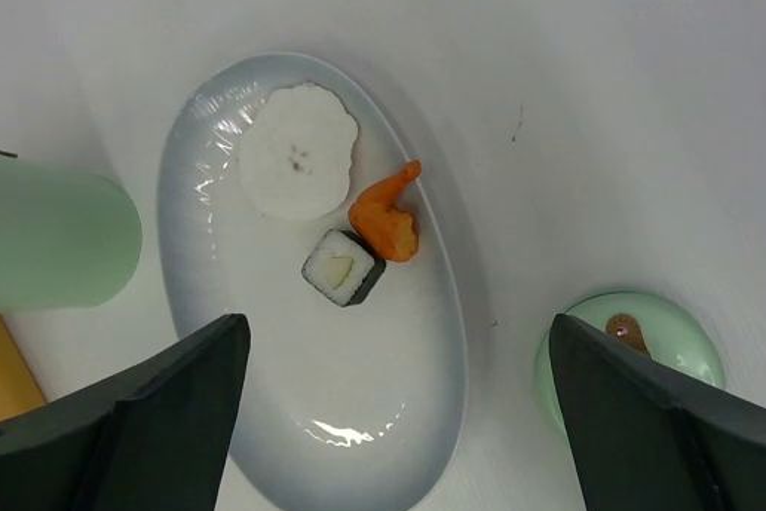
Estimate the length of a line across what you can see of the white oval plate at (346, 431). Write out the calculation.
Physical size: about 31.2 cm
Edge pixels: (220, 74), (406, 508)
Size in pixels = sqrt((406 - 220)^2 + (508 - 74)^2) = 472 px
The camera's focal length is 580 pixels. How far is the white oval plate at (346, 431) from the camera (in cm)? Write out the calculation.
Depth = focal length * physical size / size in pixels = 580 * 31.2 / 472 = 38.3 cm
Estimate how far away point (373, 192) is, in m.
0.36
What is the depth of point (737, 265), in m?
0.35
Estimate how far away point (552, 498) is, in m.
0.37
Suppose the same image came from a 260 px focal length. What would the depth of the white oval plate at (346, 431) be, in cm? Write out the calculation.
Depth = focal length * physical size / size in pixels = 260 * 31.2 / 472 = 17.2 cm
